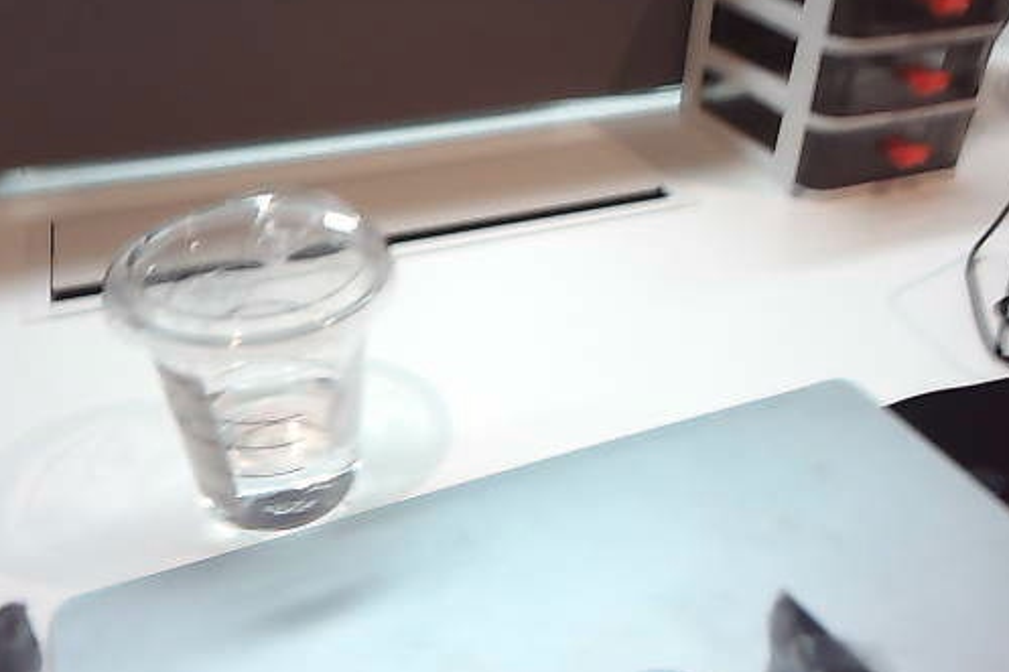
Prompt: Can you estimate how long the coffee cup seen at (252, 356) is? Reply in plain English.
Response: Around 0.117 m long.

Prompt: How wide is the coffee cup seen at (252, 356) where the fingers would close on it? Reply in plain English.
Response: 0.076 m, roughly.

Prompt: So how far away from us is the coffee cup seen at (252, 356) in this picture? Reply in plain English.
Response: About 0.288 m.

